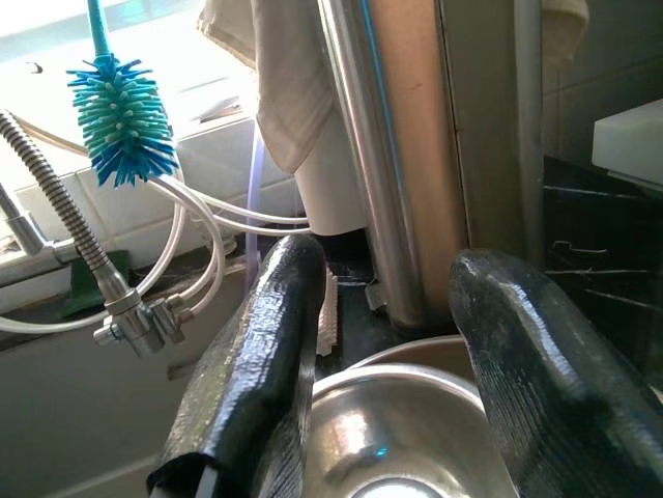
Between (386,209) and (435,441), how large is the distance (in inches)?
5.11

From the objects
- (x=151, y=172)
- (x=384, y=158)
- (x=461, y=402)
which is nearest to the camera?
(x=461, y=402)

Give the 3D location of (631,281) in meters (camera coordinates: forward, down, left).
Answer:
(0.280, 0.021, -0.198)

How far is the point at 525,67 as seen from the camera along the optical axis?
8.30 inches

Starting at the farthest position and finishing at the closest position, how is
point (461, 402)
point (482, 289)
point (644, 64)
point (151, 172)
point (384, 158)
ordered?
point (644, 64)
point (151, 172)
point (384, 158)
point (461, 402)
point (482, 289)

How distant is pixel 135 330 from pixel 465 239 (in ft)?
0.825

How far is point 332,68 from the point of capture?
0.224 metres

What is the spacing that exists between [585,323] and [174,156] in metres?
0.296

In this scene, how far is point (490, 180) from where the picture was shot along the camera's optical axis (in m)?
0.235

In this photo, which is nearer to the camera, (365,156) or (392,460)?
(392,460)

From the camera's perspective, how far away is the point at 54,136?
303 mm

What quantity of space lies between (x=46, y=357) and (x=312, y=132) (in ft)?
1.252

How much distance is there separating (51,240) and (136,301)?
0.179 meters

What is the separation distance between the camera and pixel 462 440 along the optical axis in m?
0.182

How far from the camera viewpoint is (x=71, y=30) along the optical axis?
0.430 metres

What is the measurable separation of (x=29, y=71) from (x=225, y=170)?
0.746 feet

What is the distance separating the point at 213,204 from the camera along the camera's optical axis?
393 mm

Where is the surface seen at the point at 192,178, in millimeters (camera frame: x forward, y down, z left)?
(465, -79, 163)

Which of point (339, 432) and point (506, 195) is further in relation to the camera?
point (506, 195)

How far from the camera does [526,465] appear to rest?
6.5cm

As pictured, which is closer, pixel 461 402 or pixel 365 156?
pixel 461 402

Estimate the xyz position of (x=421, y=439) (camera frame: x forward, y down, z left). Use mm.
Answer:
(188, 86, -38)

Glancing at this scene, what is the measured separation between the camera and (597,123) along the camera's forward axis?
48.3 centimetres
